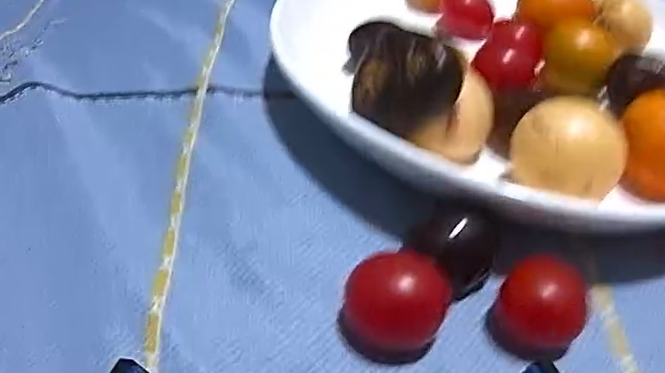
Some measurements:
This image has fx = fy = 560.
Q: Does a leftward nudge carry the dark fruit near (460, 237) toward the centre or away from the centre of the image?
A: toward the centre
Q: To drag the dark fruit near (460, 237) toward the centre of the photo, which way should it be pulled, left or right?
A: left
